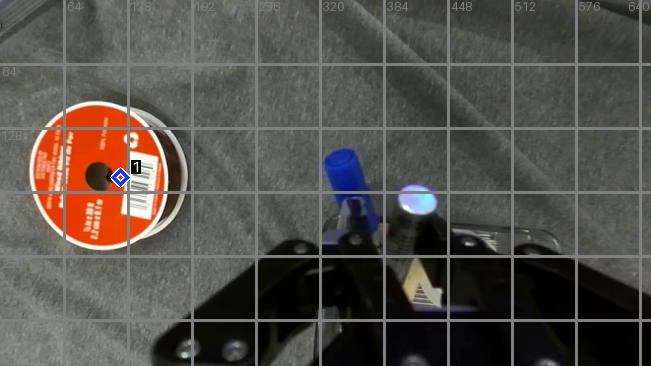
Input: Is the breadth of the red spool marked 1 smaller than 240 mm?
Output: Yes.
